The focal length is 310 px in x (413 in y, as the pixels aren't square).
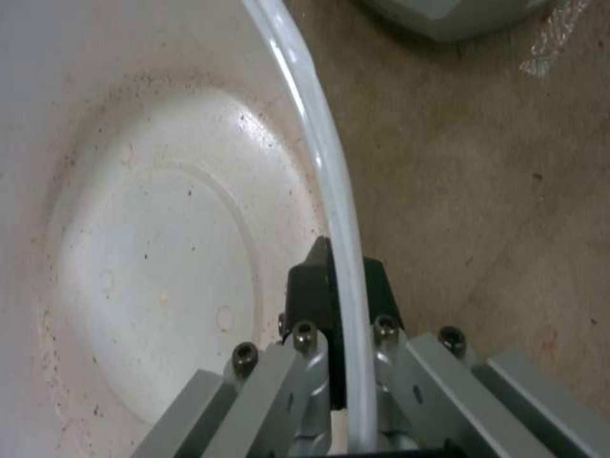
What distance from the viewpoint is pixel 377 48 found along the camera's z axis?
616mm

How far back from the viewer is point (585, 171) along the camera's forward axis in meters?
0.547

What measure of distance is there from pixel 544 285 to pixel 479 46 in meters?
0.357

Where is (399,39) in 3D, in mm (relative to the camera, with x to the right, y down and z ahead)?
(186, -278, 604)

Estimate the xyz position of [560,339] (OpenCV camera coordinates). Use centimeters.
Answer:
(48.9, 15.6, 59.0)

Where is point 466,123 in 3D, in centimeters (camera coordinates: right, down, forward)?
(30.6, -15.2, 58.8)

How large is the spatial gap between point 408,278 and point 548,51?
1.286 feet

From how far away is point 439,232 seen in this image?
62.3cm

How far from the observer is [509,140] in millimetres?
572

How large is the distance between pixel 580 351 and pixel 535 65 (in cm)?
40.8

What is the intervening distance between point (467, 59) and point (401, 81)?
0.120 metres

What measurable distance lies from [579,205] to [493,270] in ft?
0.537

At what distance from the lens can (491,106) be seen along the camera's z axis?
0.574 meters

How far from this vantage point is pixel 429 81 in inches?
23.50

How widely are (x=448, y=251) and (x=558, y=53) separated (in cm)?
31.7

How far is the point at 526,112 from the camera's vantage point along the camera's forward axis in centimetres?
56.0

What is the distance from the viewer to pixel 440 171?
0.609m

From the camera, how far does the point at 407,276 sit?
65.1cm
